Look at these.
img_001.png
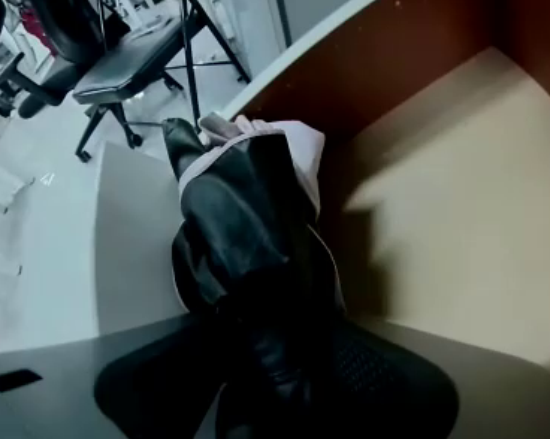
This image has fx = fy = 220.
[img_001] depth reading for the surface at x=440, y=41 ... 11 cm
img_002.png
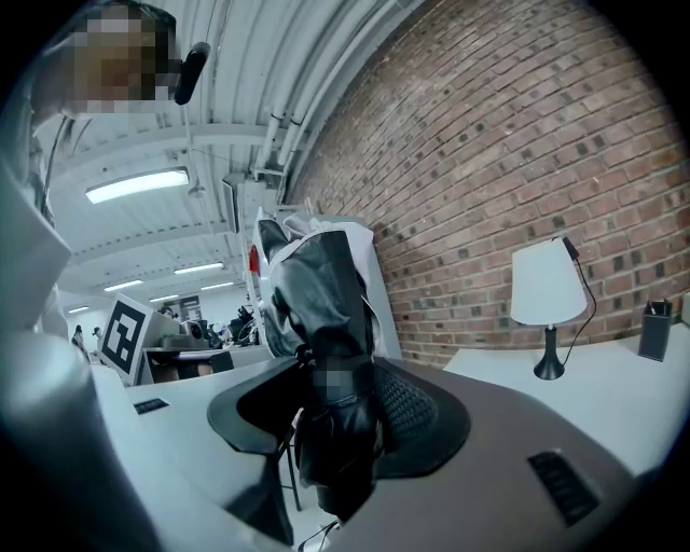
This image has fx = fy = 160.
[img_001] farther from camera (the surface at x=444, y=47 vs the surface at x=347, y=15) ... the surface at x=444, y=47
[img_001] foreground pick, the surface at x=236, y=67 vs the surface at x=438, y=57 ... the surface at x=438, y=57
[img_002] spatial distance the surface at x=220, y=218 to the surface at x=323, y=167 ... 225 cm
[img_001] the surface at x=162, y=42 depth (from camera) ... 48 cm
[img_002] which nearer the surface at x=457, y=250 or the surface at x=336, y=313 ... the surface at x=336, y=313
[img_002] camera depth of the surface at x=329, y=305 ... 9 cm
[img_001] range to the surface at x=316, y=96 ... 14 cm
